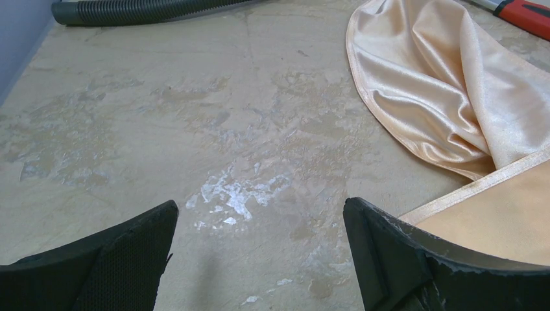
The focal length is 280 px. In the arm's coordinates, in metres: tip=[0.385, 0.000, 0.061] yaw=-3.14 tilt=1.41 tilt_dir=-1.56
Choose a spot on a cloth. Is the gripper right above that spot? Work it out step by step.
Cloth: pixel (455, 95)
Going straight down, the gripper lands at: (269, 234)
Error right in the picture ≈ 0.148 m
Error up in the picture ≈ 0.103 m
Picture right, in the arm's axes = (cos(yaw), sin(yaw)) = (cos(-3.14), sin(-3.14)) = (-1.000, -0.002)
Picture up, in the arm's axes = (-sin(yaw), cos(yaw)) = (0.002, -1.000)
Move = error right × picture right + error up × picture up = 0.148 × (-1.000, -0.002) + 0.103 × (0.002, -1.000) = (-0.148, -0.103) m
New position = tip + move = (0.385, 0.000) + (-0.148, -0.103) = (0.237, -0.103) m
Distance to move = √((-0.148)² + (-0.103)²) = 0.180 m
Lined up (within 0.02 m)? 0.180 ≥ 0.02, so no
